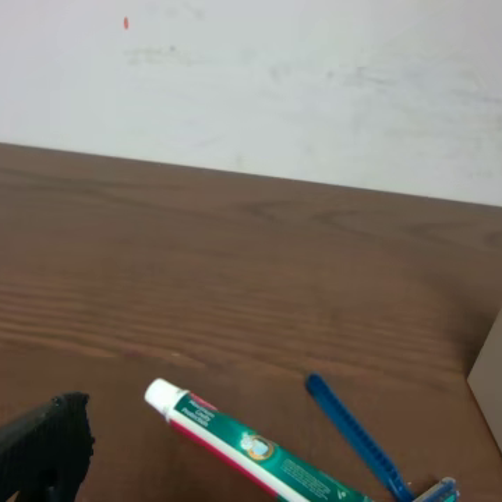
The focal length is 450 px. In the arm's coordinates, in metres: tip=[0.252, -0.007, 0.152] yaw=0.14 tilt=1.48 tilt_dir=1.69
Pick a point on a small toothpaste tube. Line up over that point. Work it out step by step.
Small toothpaste tube: pixel (289, 478)
Spot straight below the gripper: below the picture
Gap right in the picture ~ 0.020 m
Gap up in the picture ~ 0.081 m
Picture right, in the arm's axes = (cos(yaw), sin(yaw)) = (cos(0.14), sin(0.14)) = (0.990, 0.140)
Picture up, in the arm's axes = (-sin(yaw), cos(yaw)) = (-0.140, 0.990)
Move = gap right * picture right + gap up * picture up = 0.020 * (0.990, 0.140) + 0.081 * (-0.140, 0.990) = (0.008, 0.083) m
Target = tip + move = (0.252, -0.007) + (0.008, 0.083) = (0.260, 0.076) m
Length of the move = sqrt(0.008**2 + 0.083**2) = 0.083 m
Already lined up (within 0.02 m)? 0.083 >= 0.02, so no
